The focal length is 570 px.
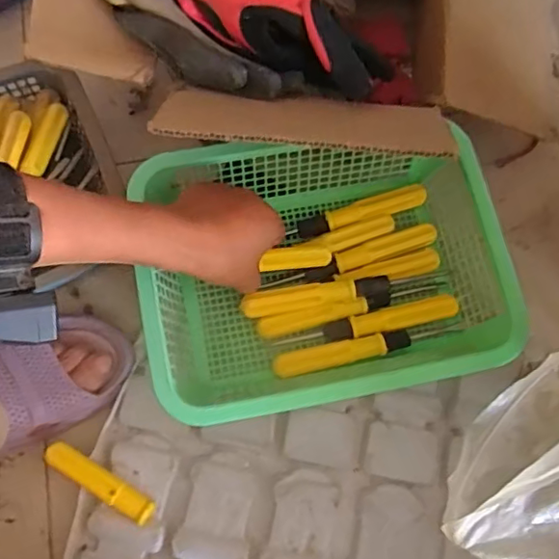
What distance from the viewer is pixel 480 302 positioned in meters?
0.478

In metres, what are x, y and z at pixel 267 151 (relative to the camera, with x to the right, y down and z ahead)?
(-0.010, -0.105, 0.467)

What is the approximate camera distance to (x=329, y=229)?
50.9cm

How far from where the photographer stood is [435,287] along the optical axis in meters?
0.509

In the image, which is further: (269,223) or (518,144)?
(518,144)

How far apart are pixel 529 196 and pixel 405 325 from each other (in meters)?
0.208

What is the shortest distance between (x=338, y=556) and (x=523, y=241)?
1.115 ft

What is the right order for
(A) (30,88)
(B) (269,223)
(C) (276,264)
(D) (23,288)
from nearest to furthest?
(D) (23,288)
(B) (269,223)
(C) (276,264)
(A) (30,88)

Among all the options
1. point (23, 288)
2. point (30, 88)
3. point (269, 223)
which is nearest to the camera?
point (23, 288)

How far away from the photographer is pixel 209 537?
44.6cm

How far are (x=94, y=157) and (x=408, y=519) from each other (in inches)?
16.93

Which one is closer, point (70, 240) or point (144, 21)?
point (70, 240)

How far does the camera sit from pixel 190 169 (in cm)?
47.2

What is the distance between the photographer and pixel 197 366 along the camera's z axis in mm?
470

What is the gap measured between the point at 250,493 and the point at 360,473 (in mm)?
94

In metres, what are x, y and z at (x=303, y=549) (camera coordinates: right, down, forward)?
(0.018, 0.212, 0.443)

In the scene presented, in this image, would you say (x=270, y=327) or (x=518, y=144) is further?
(x=518, y=144)

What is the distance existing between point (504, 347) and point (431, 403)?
0.087m

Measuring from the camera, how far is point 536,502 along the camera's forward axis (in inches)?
12.24

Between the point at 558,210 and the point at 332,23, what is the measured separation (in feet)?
0.983

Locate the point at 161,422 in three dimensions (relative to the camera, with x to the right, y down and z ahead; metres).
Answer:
(-0.098, 0.119, 0.471)

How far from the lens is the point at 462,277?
49.0 cm

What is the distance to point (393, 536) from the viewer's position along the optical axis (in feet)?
1.492
